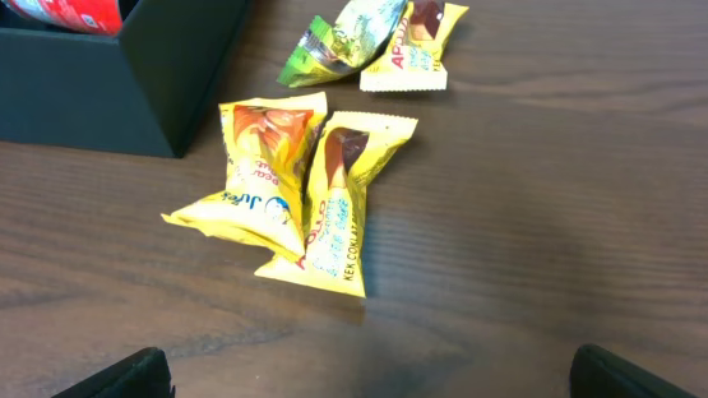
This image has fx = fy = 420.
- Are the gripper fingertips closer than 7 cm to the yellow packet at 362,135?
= No
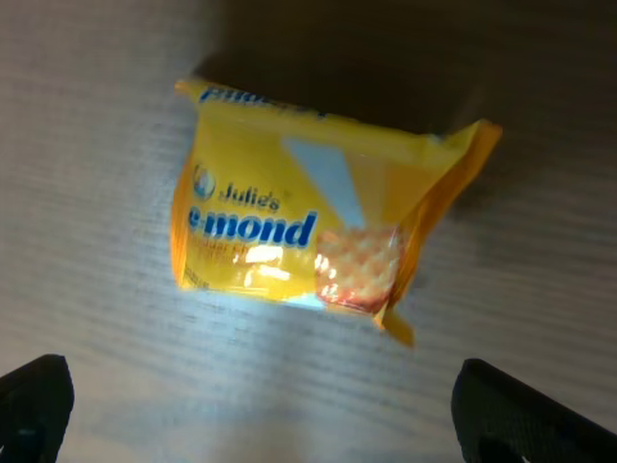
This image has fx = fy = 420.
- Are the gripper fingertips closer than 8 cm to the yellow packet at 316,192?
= Yes
